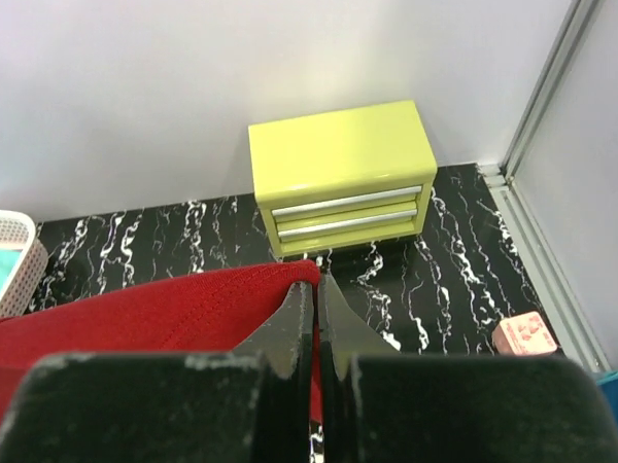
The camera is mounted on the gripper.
Operator: What's the depth to the point at column 454, row 410 (millimeters)? Digits only.
Robot: 31
Operator: Does the camera see the point at column 192, row 183 from a shorter distance than the point at column 428, row 22? Write 1 for yes and 0 for no.
Robot: 0
Operator: So how far away from us is the point at column 242, row 34 in this picture (millimeters)? Digits only.
Robot: 559
Operator: Would the point at column 270, row 248 be farther from the viewpoint than the point at column 208, row 36? Write 1 for yes and 0 for no.
Robot: 1
Operator: If I'm looking through this camera, how far away is the point at column 431, row 222 (millimeters)? Digits only.
Robot: 759
